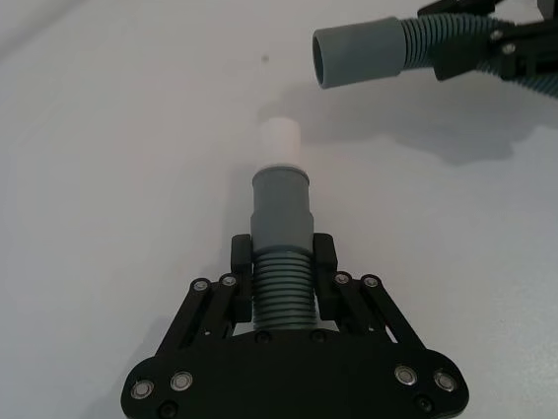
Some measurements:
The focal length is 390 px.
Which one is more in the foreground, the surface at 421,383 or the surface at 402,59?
The surface at 421,383

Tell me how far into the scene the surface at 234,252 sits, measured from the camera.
About 13.4 centimeters

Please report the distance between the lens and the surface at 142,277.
About 13.9 centimeters

